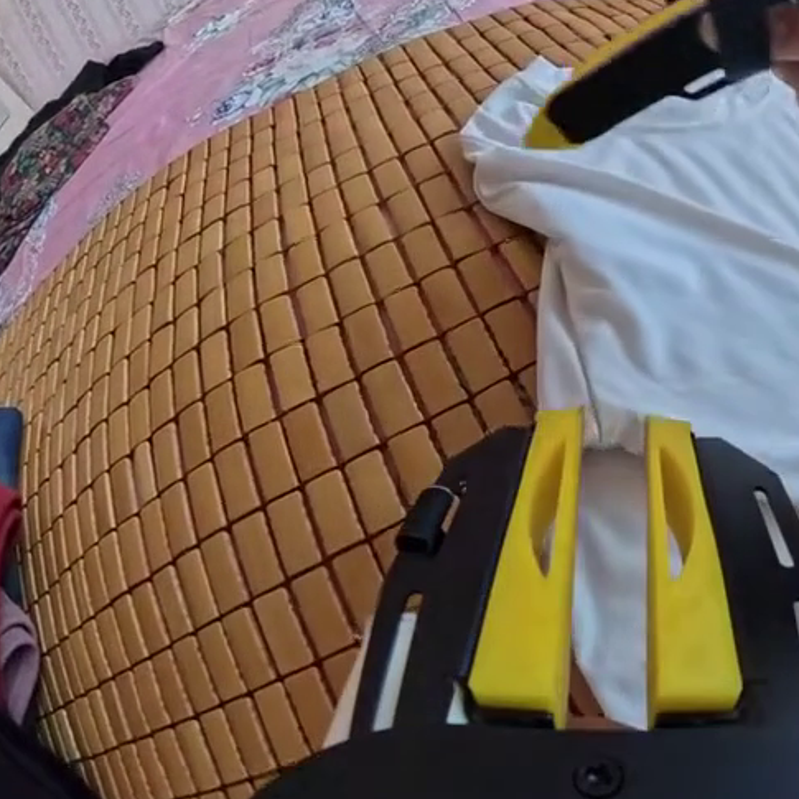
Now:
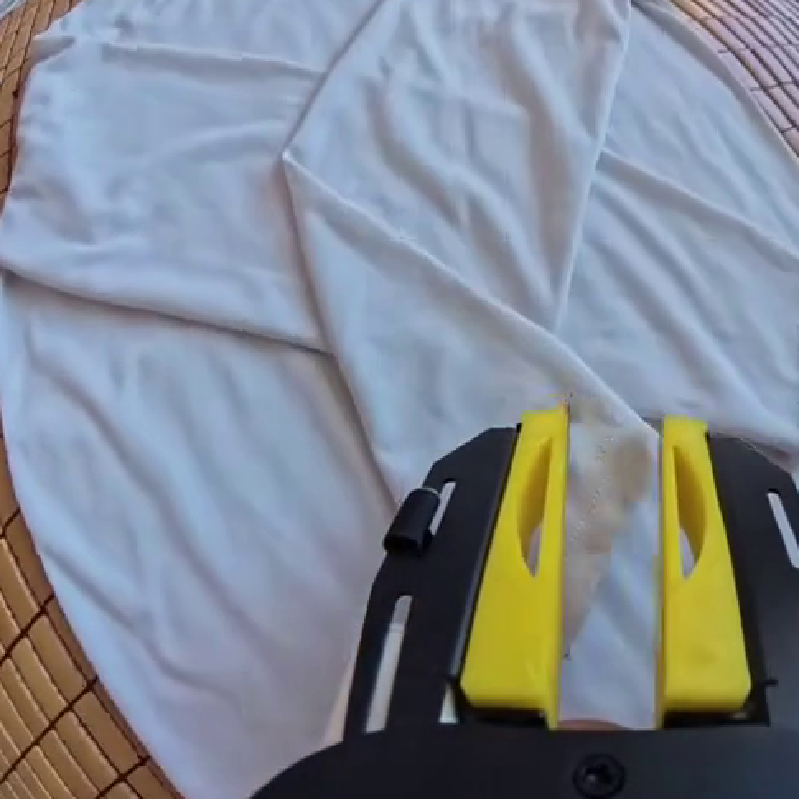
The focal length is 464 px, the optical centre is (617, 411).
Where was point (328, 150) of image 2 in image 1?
out of view
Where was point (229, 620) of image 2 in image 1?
out of view
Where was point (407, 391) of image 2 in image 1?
out of view
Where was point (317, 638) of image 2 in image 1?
out of view
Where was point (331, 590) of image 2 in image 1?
out of view
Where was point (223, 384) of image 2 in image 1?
out of view
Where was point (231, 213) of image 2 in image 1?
out of view
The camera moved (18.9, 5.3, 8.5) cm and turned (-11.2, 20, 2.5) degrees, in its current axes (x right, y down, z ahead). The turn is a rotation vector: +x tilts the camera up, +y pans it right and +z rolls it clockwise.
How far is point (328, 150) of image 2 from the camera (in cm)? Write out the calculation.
Same point in image 1: out of view, so can't triangulate
Estimated depth ≈ 17.0 cm
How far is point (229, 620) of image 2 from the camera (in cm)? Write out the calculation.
Same point in image 1: out of view, so can't triangulate
Estimated depth ≈ 12.7 cm
